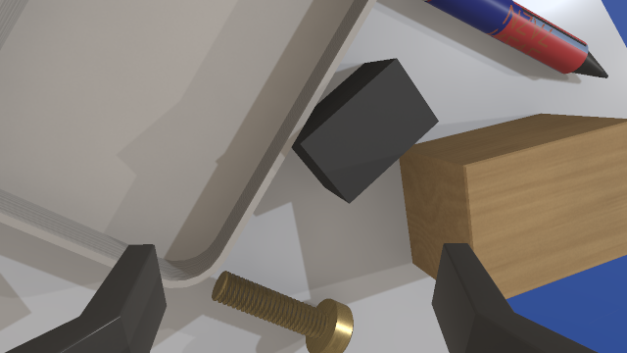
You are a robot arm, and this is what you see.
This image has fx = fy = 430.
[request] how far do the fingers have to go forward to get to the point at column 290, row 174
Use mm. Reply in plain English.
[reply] 60mm ahead.
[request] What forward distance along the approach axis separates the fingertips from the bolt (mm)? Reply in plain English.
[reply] It's 28mm.
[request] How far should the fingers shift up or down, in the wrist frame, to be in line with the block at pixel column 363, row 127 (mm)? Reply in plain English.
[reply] Move 25mm up.
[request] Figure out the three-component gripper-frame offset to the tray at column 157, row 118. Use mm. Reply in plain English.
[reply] It needs 50mm to the left, 27mm up and 52mm forward.
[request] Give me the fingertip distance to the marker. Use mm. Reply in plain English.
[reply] About 136mm.
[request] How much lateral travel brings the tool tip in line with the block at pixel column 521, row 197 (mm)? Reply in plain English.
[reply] Best guess: 77mm to the right.
